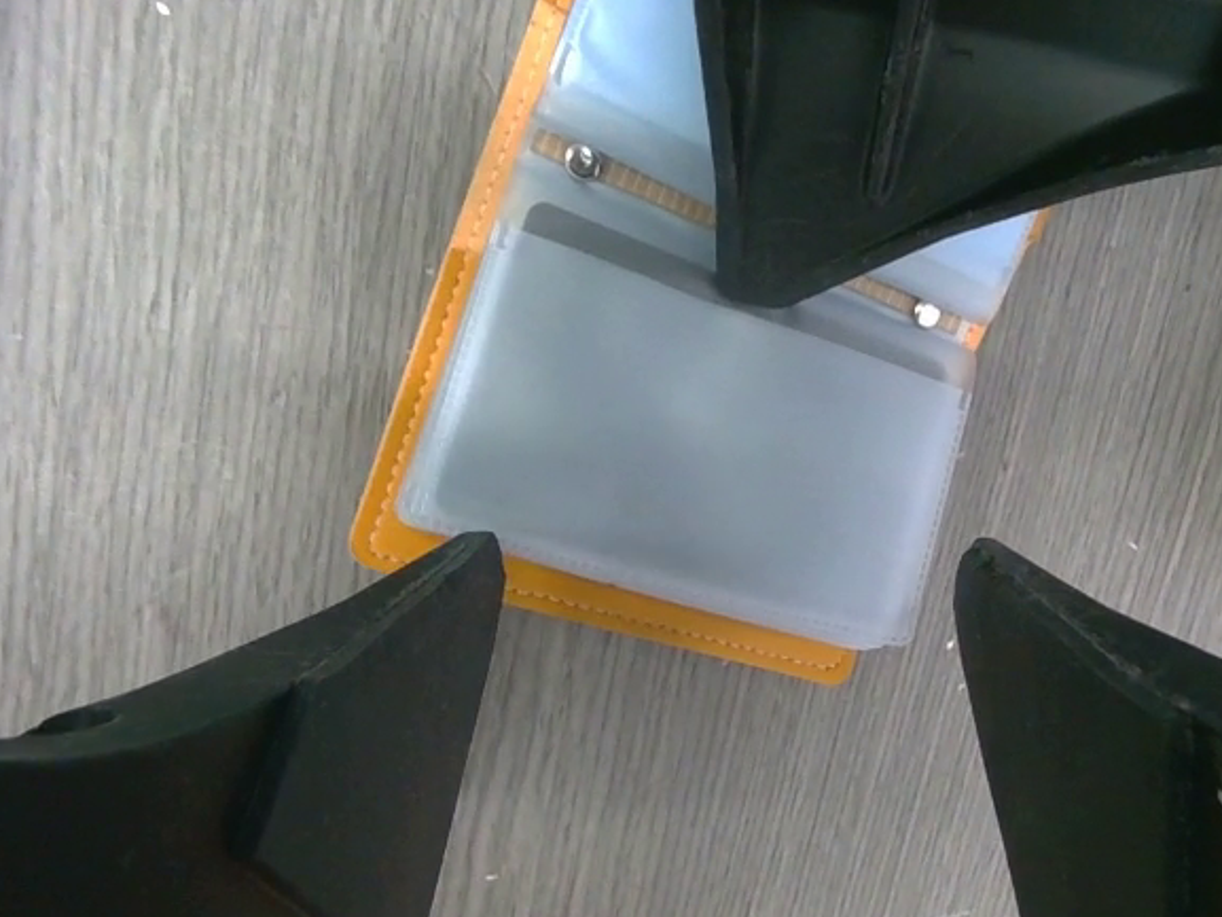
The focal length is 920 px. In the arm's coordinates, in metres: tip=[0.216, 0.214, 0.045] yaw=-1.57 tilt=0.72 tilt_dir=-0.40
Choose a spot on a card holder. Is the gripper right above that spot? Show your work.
Card holder: at (691, 443)
Going straight down, the gripper lands at: (689, 524)
Offset right in the picture ≈ 0.001 m
Offset up in the picture ≈ 0.015 m
Picture right, in the arm's axes = (cos(yaw), sin(yaw)) = (cos(-1.57), sin(-1.57)) = (0.001, -1.000)
Picture up, in the arm's axes = (-sin(yaw), cos(yaw)) = (1.000, 0.001)
Move = offset right × picture right + offset up × picture up = 0.001 × (0.001, -1.000) + 0.015 × (1.000, 0.001) = (0.015, -0.001) m
New position = tip + move = (0.216, 0.214) + (0.015, -0.001) = (0.231, 0.213) m
Distance to move = √(0.015² + (-0.001)²) = 0.015 m
Lined up (within 0.02 m)? 0.015 < 0.02, so yes
